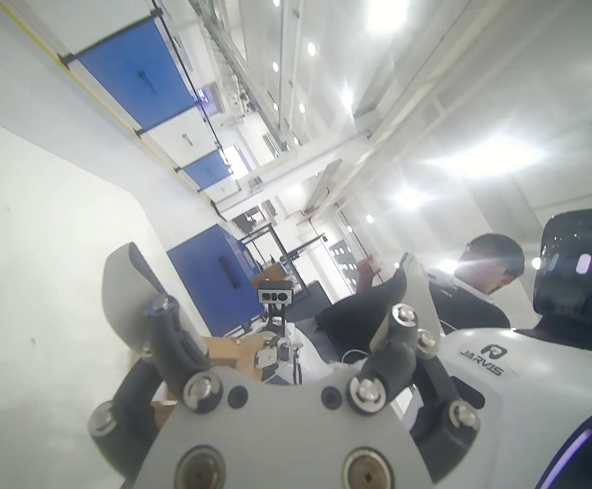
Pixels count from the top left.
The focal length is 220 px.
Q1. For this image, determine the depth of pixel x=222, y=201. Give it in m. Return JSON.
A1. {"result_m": 7.0}

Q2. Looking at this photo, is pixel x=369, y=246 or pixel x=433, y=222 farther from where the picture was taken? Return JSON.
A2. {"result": "pixel x=369, y=246"}

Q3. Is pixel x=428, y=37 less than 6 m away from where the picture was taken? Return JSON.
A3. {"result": true}

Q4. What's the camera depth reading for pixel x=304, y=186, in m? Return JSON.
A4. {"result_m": 7.7}

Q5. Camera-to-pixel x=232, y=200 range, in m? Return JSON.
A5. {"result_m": 6.9}

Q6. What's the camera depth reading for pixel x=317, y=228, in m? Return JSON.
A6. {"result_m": 7.7}

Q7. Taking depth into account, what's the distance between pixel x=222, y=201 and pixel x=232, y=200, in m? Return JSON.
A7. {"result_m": 0.4}

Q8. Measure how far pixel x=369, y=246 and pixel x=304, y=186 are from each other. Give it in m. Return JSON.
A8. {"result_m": 3.0}

